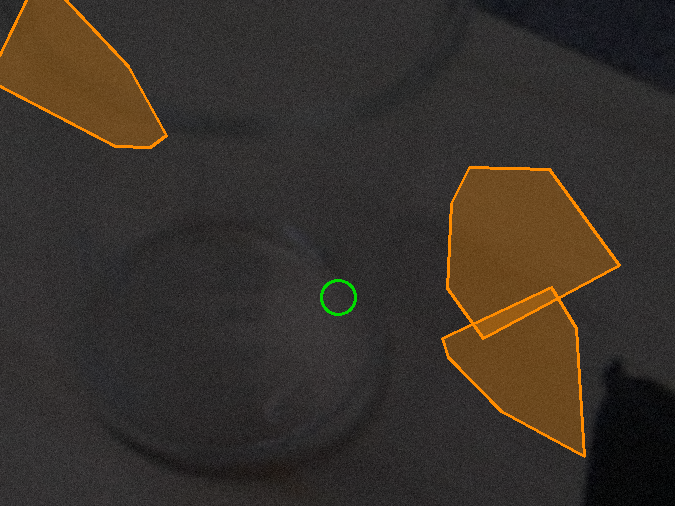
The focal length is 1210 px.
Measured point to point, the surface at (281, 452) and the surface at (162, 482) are 0.6 inches apart.
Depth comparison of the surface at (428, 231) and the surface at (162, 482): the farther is the surface at (428, 231).
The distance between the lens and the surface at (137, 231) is 5.6 inches.
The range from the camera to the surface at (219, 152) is 4.9 inches.
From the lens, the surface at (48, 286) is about 6.7 inches away.
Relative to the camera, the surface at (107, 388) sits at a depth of 6.2 inches.
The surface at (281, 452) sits 6.2 inches from the camera.
